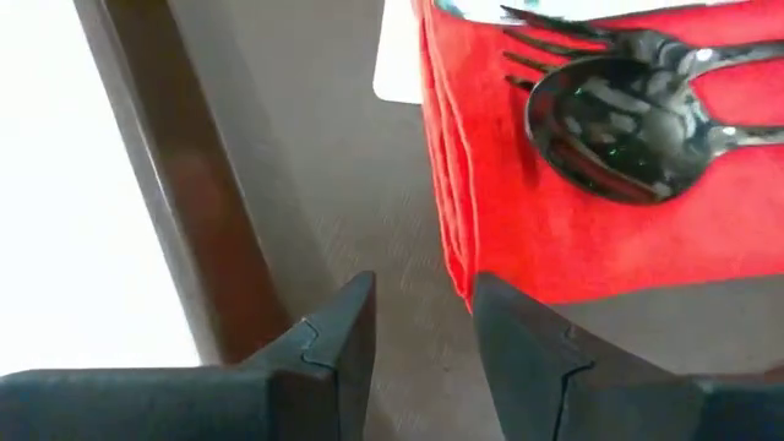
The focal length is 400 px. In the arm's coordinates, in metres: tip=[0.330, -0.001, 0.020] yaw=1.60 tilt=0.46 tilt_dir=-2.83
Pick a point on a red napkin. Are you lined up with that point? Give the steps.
Red napkin: pixel (551, 227)
Spot straight below the gripper: (435, 287)
Offset right in the image ≈ 0.037 m
Offset up in the image ≈ 0.019 m
Image right, in the arm's axes = (cos(yaw), sin(yaw)) = (cos(1.60), sin(1.60)) = (-0.029, 1.000)
Image up, in the arm's axes = (-sin(yaw), cos(yaw)) = (-1.000, -0.029)
Move = offset right × image right + offset up × image up = 0.037 × (-0.029, 1.000) + 0.019 × (-1.000, -0.029) = (-0.020, 0.036) m
New position = tip + move = (0.330, -0.001) + (-0.020, 0.036) = (0.310, 0.035) m
Length of the move = √((-0.020)² + 0.036²) = 0.041 m
Lined up (within 0.02 m)? 0.041 ≥ 0.02, so no
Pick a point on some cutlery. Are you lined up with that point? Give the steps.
Cutlery: pixel (625, 116)
Spot straight below the gripper: (435, 287)
Offset right in the image ≈ 0.057 m
Offset up in the image ≈ 0.050 m
Image right, in the arm's axes = (cos(yaw), sin(yaw)) = (cos(1.60), sin(1.60)) = (-0.029, 1.000)
Image up, in the arm's axes = (-sin(yaw), cos(yaw)) = (-1.000, -0.029)
Move = offset right × image right + offset up × image up = 0.057 × (-0.029, 1.000) + 0.050 × (-1.000, -0.029) = (-0.052, 0.056) m
New position = tip + move = (0.330, -0.001) + (-0.052, 0.056) = (0.278, 0.055) m
Length of the move = √((-0.052)² + 0.056²) = 0.076 m
Lined up (within 0.02 m)? 0.076 ≥ 0.02, so no
